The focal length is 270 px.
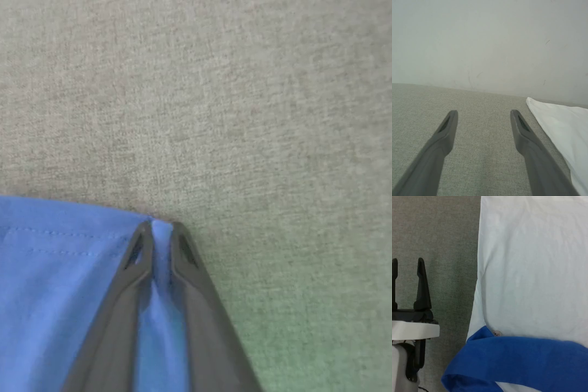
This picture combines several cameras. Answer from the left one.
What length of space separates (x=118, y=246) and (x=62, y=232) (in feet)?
0.08

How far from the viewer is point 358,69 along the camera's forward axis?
106 mm

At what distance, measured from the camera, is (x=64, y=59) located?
0.11 m

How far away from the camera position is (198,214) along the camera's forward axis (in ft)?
0.33

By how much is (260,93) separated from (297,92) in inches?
0.55

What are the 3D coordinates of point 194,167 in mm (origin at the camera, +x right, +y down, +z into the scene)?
(-1, -11, 103)

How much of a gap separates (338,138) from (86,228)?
0.10m

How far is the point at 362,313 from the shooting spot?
0.332ft

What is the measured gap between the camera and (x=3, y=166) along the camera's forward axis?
108mm

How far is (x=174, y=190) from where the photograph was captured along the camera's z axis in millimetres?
103

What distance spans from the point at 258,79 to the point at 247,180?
0.04 meters

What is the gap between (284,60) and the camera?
0.11 metres

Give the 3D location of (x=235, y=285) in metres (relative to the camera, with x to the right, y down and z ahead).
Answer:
(0.014, 0.033, 0.100)

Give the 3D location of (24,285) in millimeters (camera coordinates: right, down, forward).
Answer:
(-70, 37, 100)

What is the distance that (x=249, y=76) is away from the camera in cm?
10.6

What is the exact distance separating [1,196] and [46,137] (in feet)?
0.10

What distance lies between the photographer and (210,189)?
0.10m
